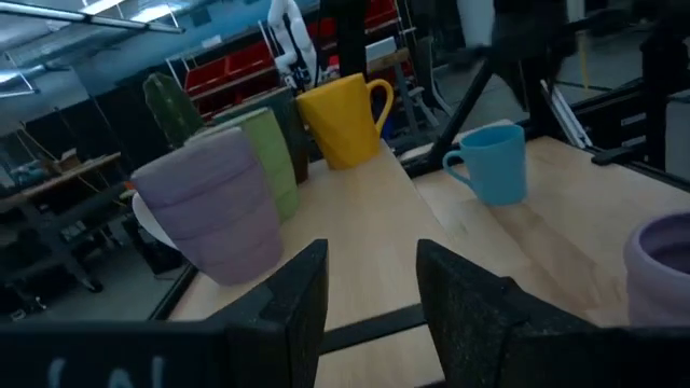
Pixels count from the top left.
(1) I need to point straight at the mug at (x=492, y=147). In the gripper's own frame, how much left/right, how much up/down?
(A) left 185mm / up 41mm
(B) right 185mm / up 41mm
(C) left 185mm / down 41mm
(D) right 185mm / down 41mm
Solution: D
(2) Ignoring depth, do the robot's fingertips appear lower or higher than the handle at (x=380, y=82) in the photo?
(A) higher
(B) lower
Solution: B
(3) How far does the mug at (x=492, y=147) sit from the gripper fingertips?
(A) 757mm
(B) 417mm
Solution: B
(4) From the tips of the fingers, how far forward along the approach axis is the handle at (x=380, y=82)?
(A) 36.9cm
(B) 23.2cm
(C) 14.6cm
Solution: A
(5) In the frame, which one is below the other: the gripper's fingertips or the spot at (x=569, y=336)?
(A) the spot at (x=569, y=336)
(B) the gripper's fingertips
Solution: A
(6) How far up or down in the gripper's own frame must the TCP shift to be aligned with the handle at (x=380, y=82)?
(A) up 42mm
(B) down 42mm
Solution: A
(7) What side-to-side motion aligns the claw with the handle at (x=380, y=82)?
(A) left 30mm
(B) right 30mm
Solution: B
